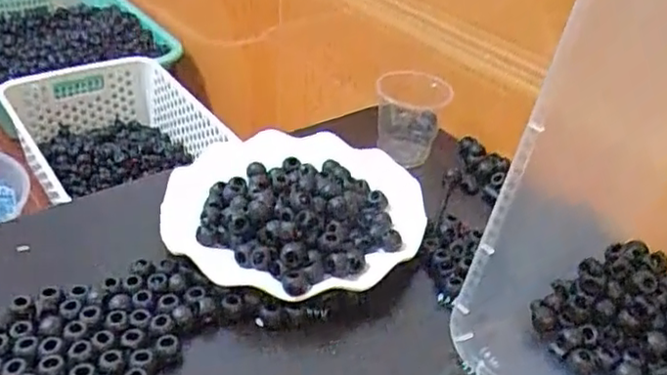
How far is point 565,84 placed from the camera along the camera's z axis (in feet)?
1.110

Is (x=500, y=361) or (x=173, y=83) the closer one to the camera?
(x=500, y=361)

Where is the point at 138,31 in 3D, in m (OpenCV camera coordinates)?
(-0.314, -0.251, 1.056)

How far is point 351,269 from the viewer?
1.365ft

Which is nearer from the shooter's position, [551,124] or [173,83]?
[551,124]

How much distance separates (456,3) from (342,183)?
0.630ft

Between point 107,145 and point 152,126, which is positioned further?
point 152,126

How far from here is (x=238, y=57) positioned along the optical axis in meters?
1.086

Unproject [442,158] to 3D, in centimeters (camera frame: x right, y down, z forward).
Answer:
(9.6, -2.5, 57.5)

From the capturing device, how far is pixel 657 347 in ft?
1.265

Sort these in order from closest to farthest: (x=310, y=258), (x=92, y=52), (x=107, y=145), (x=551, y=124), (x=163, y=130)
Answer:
(x=551, y=124) → (x=310, y=258) → (x=107, y=145) → (x=163, y=130) → (x=92, y=52)

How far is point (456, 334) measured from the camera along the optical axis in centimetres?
39.2

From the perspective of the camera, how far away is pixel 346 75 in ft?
3.697

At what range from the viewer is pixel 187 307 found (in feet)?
1.317

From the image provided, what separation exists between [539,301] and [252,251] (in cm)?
18.4

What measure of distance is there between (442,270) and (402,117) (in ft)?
0.531

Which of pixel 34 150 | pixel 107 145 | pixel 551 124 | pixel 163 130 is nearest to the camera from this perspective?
pixel 551 124

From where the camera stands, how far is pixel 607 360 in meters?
0.383

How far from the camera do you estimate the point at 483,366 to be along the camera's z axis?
0.381 metres

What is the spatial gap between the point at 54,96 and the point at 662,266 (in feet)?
2.635

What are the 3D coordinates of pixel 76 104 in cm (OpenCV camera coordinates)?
(-36.2, -11.7, 92.6)

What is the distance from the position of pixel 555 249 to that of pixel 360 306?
13.0 centimetres

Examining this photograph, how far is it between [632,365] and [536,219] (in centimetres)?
10.0
